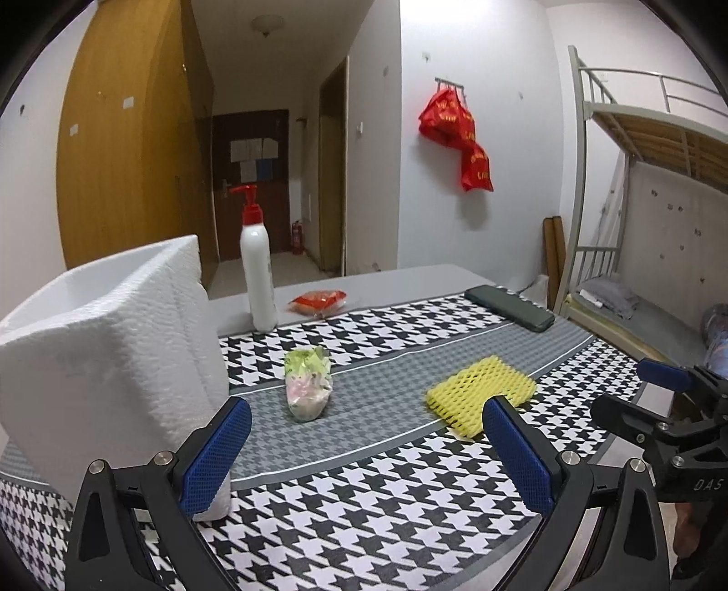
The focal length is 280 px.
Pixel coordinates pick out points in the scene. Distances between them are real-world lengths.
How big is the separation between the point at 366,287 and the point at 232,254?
3.593 meters

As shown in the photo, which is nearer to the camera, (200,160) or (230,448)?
(230,448)

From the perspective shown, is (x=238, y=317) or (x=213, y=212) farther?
(x=213, y=212)

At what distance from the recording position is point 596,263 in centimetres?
137.7

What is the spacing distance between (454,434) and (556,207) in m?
2.443

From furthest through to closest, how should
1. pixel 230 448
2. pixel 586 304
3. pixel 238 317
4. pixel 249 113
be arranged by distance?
pixel 249 113
pixel 586 304
pixel 238 317
pixel 230 448

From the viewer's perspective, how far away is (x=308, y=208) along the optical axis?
3163mm

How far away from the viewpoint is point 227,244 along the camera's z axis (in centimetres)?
340.8

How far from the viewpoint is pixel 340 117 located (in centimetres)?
195.7

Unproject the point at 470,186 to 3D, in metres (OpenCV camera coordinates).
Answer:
(0.575, -0.717, 1.355)

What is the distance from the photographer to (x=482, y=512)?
151 mm

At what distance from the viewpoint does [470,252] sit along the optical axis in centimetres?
164.3

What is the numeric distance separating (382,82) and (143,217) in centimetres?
145.3

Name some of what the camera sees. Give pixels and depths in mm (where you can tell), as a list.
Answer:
- small green-and-pink soft packet [308,383]: 243 mm
- white foam box [104,346]
- bunk bed [662,135]
- sleeve [480,393]: 249 mm

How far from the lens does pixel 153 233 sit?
1.086 m

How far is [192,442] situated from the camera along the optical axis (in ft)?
0.238

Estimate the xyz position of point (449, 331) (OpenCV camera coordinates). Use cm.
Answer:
(11.8, 2.2, 38.2)

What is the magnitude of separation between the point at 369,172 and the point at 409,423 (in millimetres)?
1659
